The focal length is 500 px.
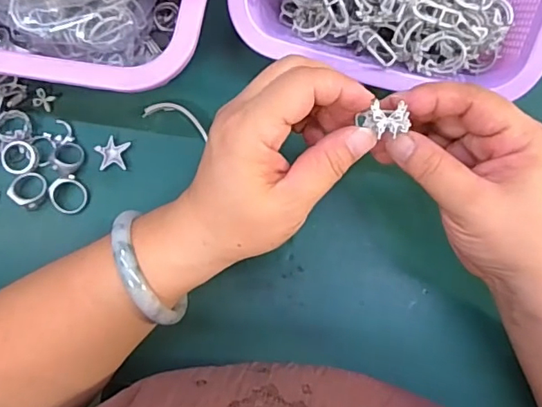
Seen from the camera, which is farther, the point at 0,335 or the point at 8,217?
the point at 8,217

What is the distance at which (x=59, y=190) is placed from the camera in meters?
0.345

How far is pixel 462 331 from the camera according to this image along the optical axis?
1.101 feet

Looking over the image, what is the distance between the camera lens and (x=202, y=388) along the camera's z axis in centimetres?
26.2

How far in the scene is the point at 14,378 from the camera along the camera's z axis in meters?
0.261

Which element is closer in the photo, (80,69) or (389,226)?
(80,69)

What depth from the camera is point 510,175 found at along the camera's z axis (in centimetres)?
24.7

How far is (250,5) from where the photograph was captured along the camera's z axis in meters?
0.311

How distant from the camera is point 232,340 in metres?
0.328

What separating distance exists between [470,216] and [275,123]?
0.106 m

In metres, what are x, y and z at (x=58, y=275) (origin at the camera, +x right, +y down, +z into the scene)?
(-0.117, 0.040, 0.275)

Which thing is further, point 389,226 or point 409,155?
point 389,226

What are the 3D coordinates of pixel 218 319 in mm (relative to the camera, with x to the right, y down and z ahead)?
(-34, 76, 328)

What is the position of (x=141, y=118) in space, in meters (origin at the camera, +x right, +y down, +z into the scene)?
(-0.092, -0.060, 0.354)

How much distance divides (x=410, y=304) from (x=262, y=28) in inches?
8.07

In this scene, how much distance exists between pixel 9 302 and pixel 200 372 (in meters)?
0.111

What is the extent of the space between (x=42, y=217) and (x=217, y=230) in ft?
0.537

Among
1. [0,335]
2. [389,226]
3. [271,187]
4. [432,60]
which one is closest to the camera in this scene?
[271,187]

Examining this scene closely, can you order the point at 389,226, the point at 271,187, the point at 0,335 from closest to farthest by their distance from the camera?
the point at 271,187 → the point at 0,335 → the point at 389,226

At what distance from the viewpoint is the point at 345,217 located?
0.343 m

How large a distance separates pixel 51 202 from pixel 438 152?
252 millimetres

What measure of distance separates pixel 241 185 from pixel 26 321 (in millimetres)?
139

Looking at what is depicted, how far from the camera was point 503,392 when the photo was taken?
327 millimetres
